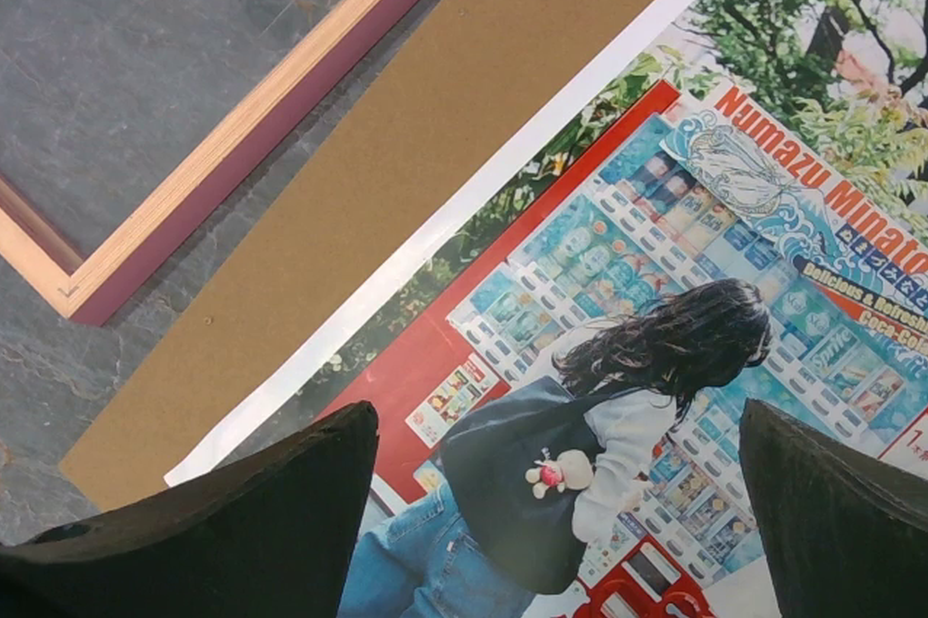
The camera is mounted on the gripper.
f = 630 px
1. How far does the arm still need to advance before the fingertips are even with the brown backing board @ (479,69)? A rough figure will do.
Roughly 0.21 m
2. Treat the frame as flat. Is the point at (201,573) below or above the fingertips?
Below
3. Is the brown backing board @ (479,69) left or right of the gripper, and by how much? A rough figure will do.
Left 0.04 m
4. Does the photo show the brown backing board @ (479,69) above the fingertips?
Yes
